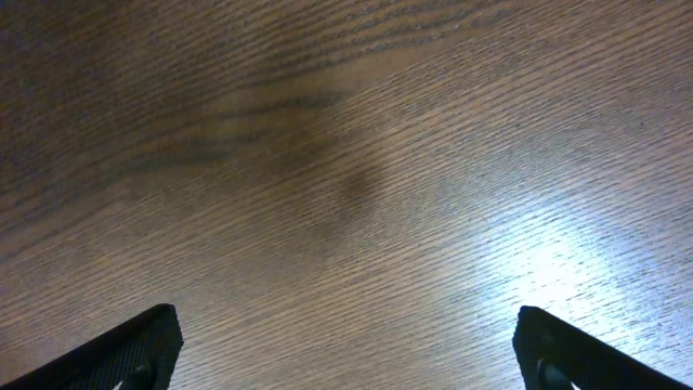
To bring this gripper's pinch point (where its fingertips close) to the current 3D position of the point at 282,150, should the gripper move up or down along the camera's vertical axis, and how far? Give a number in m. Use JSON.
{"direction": "up", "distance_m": 0.053}

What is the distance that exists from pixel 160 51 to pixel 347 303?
132 mm

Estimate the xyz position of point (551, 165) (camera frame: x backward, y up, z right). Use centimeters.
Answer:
(-14.3, 1.2, 8.5)

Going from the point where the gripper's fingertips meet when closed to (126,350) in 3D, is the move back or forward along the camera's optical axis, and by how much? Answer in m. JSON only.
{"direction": "back", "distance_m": 0.022}

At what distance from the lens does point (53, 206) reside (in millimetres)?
155

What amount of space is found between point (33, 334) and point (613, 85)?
0.280 metres

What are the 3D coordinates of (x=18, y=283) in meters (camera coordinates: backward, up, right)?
(-0.163, -0.042, -0.152)

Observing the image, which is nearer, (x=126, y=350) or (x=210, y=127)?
(x=126, y=350)

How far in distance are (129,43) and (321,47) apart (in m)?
0.078

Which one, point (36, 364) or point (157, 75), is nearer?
point (157, 75)

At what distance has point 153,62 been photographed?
142 millimetres

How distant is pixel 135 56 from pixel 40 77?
0.139 feet

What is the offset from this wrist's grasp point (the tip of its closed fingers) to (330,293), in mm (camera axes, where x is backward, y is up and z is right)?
(-63, -10, -5)

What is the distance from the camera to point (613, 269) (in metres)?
0.150

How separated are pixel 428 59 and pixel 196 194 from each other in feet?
0.365

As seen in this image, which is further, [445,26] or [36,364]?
[36,364]

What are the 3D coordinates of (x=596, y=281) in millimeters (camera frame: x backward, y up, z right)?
(-152, -38, 110)

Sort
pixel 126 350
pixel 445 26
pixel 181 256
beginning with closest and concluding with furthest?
1. pixel 126 350
2. pixel 445 26
3. pixel 181 256

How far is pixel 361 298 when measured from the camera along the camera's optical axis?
0.517ft

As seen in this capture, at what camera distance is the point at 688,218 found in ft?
0.476

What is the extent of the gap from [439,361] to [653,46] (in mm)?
156

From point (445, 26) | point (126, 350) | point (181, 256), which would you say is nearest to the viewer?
point (126, 350)

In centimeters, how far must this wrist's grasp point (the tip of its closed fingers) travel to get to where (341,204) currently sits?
6.3

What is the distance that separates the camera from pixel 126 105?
5.73 inches

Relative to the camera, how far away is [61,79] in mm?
145

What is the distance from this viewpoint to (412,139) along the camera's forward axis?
0.143 meters

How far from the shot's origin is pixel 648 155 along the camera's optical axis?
0.462 ft
